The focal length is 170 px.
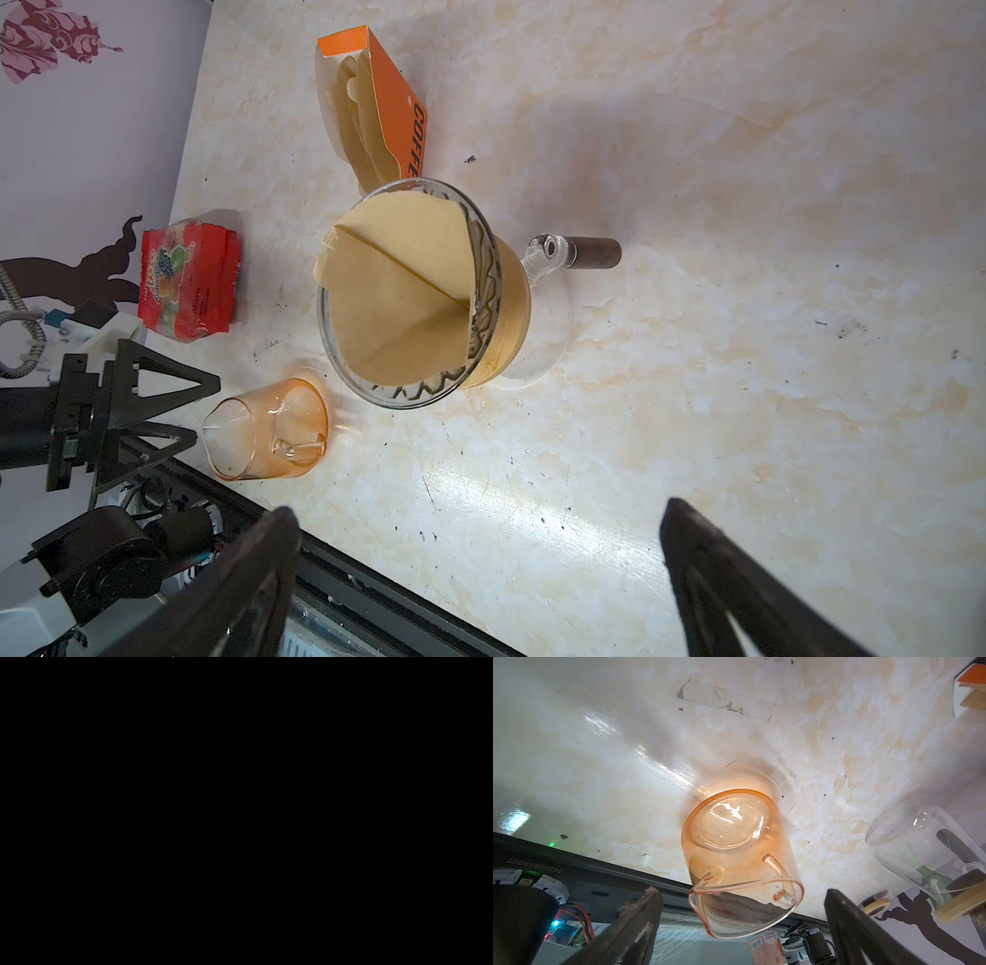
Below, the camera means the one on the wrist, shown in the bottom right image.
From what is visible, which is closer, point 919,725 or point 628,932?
point 628,932

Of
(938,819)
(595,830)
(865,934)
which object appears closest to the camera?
(865,934)

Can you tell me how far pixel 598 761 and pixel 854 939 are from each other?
17.6 centimetres

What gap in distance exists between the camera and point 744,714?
0.426 feet

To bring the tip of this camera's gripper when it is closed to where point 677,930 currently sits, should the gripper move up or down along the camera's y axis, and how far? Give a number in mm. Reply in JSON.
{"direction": "down", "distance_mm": 149}

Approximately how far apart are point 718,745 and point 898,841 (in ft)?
1.29

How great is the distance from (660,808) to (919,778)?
33.0cm

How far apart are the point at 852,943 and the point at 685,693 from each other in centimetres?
15.7

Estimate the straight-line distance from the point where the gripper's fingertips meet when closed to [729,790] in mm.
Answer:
95

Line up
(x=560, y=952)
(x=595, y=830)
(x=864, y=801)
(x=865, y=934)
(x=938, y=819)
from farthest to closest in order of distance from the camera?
(x=938, y=819)
(x=864, y=801)
(x=595, y=830)
(x=560, y=952)
(x=865, y=934)

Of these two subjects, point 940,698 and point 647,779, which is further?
point 940,698

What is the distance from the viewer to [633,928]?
7.2 centimetres

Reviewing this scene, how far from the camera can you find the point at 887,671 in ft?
0.46

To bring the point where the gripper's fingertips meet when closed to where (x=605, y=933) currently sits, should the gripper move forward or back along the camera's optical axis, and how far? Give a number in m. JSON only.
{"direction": "back", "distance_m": 0.030}

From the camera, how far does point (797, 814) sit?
211mm

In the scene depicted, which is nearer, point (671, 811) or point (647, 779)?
point (647, 779)

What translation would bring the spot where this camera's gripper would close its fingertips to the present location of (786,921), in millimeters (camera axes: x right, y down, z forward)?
(111, 219, 331)

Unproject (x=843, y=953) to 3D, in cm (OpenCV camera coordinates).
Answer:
(4.7, 6.5, 8.0)

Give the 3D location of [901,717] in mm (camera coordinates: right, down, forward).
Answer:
(158, -80, 170)

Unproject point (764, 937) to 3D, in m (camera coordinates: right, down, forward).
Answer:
(0.051, 0.289, 0.400)

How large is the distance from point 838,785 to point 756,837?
11.1cm

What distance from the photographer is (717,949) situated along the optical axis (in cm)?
39.6

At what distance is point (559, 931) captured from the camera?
0.13 m

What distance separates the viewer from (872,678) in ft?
0.46

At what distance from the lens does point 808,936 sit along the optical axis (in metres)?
0.49

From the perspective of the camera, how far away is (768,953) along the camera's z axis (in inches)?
14.86

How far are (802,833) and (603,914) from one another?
10.20 inches
